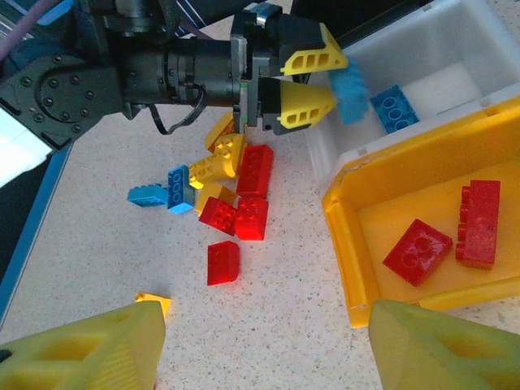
width across the squared red brick at (478, 223) = 1.1 inches
the squared red brick at (478, 223) z-depth = 9.3 inches
the slanted red brick at (417, 252) actual length = 1.9 inches
longest extent of the squared red brick at (478, 223) = 2.7 inches
the translucent white plastic bin at (455, 44) distance from the bright yellow plastic bin at (350, 244) = 8.4 inches
the slanted red brick at (417, 252) z distance from camera = 10.2 inches
